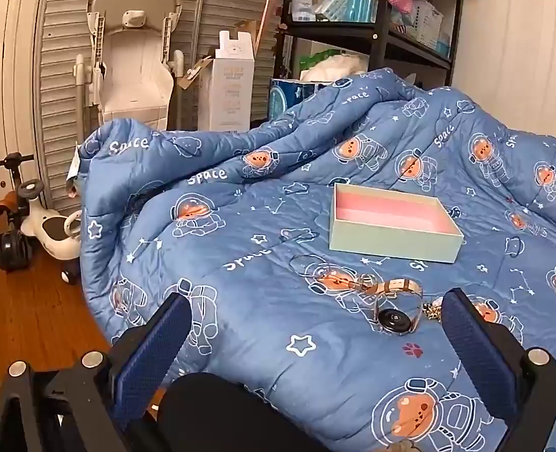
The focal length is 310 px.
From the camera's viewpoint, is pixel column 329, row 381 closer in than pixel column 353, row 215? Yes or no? Yes
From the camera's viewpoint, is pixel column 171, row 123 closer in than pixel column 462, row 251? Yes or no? No
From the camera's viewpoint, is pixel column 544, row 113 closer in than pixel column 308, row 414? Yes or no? No
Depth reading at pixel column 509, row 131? 0.649 meters
